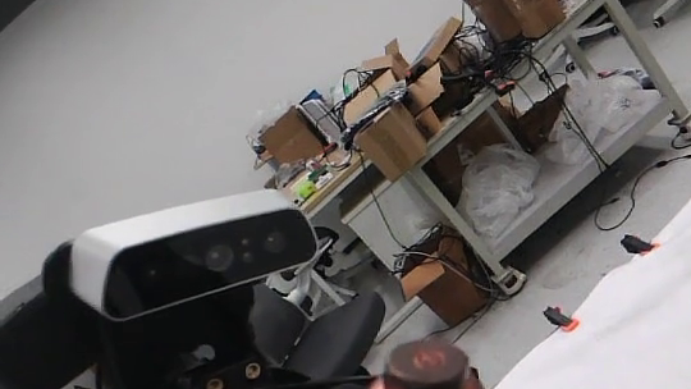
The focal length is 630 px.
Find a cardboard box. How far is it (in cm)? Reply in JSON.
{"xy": [393, 142], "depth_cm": 234.5}
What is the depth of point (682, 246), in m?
0.667
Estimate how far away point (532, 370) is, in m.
0.683
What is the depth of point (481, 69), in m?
2.498
